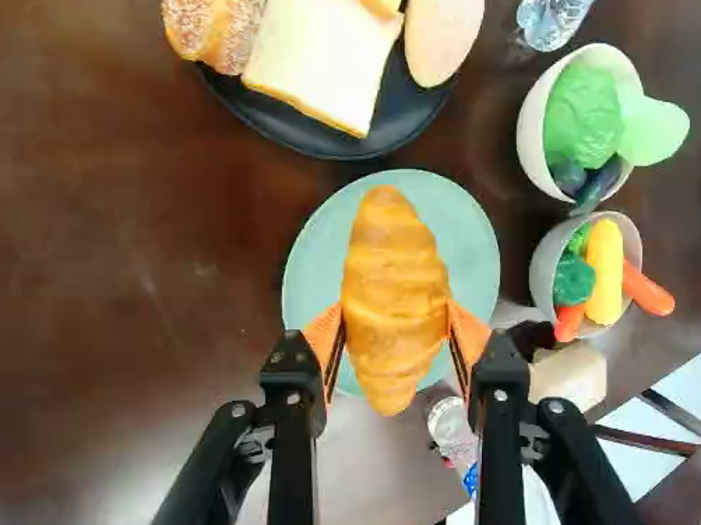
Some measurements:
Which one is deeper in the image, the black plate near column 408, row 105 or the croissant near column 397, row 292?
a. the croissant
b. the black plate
b
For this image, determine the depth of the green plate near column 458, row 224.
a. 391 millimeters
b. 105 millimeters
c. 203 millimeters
a
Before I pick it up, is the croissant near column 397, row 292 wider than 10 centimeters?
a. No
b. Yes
a
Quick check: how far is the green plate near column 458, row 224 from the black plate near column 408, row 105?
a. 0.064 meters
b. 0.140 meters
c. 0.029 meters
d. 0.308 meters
b
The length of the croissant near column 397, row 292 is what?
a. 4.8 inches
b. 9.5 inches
a
